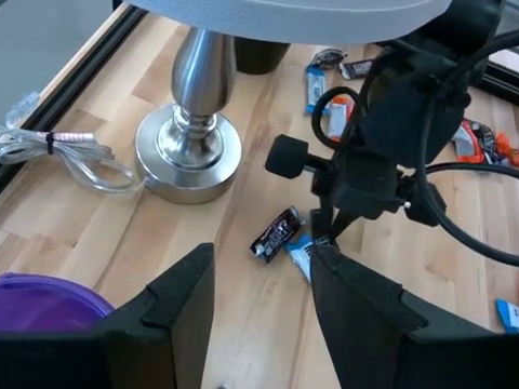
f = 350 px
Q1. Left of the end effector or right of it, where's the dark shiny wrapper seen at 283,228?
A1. right

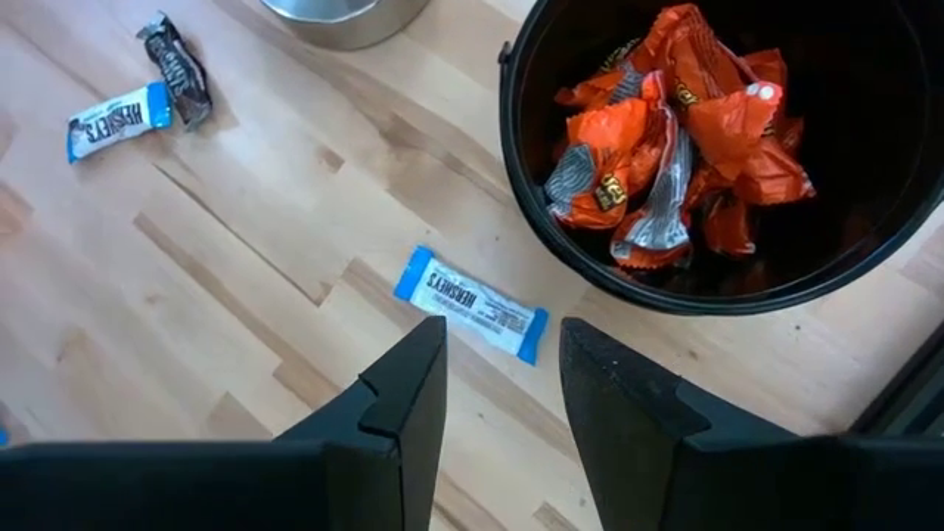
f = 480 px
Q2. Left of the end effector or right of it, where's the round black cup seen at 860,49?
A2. right

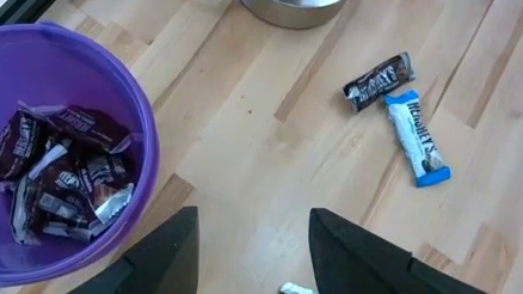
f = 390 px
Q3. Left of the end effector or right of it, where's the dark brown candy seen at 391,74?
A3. right

